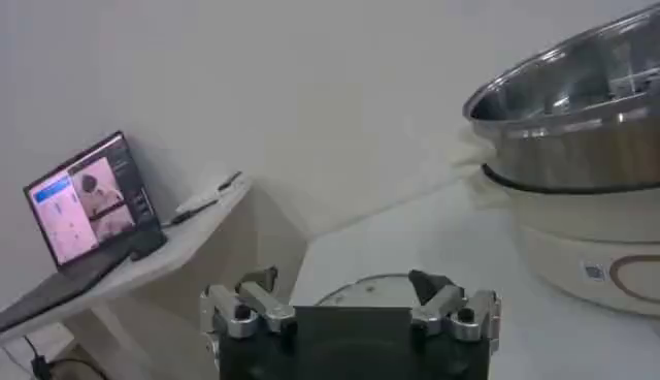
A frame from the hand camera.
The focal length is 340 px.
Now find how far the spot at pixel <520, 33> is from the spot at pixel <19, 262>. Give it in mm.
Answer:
Around 1510 millimeters.
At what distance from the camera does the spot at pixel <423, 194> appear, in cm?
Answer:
Around 77.6 centimeters.
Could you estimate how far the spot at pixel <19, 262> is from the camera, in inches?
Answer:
Around 42.5 inches.
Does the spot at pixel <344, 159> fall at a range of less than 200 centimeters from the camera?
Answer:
Yes.
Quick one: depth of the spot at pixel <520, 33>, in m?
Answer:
Around 0.627 meters.
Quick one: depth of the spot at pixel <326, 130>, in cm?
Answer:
Around 77.0 centimeters.
